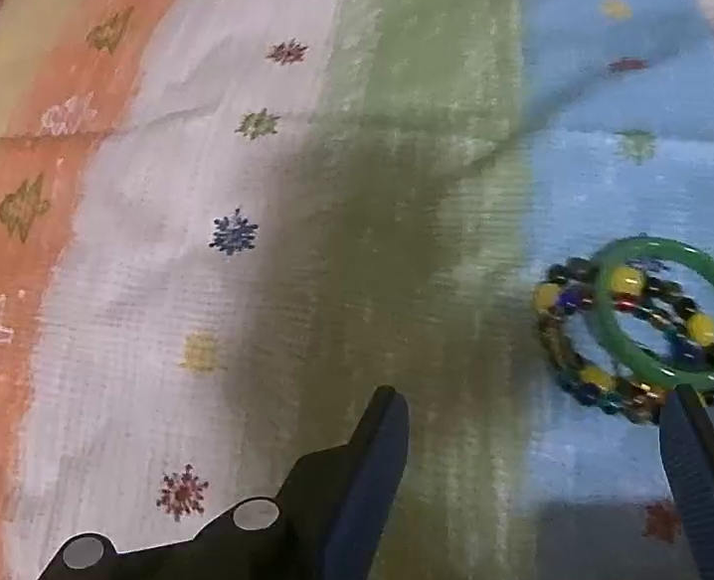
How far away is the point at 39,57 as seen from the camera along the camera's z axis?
34.7cm

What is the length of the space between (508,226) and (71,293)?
205 mm

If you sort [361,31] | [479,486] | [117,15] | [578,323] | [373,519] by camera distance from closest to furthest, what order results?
[373,519]
[479,486]
[578,323]
[361,31]
[117,15]

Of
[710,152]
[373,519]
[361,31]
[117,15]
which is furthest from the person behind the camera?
[117,15]

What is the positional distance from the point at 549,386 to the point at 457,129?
0.13 meters

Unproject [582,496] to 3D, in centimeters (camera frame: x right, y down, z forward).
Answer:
(8.0, 7.9, 20.8)

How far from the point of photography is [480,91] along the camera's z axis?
29.2 centimetres

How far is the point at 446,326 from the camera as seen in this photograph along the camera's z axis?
0.799ft

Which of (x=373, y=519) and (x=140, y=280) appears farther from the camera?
(x=140, y=280)

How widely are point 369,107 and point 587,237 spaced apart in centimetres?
12.5

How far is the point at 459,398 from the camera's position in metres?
0.23

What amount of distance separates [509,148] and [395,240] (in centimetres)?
7.2

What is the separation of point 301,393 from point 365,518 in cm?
14.4

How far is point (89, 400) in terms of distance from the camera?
24.5 centimetres

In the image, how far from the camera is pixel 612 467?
8.32 inches

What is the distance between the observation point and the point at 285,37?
323 millimetres

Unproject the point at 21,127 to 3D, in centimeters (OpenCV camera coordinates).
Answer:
(-20.9, -8.9, 32.1)

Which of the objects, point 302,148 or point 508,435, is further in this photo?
point 302,148

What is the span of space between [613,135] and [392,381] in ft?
0.52

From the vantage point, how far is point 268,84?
307 mm

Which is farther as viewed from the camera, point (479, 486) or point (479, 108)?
point (479, 108)

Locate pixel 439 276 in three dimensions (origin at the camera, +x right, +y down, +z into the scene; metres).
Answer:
(0.034, -0.006, 0.253)

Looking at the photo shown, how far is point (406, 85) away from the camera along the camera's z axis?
0.979 ft
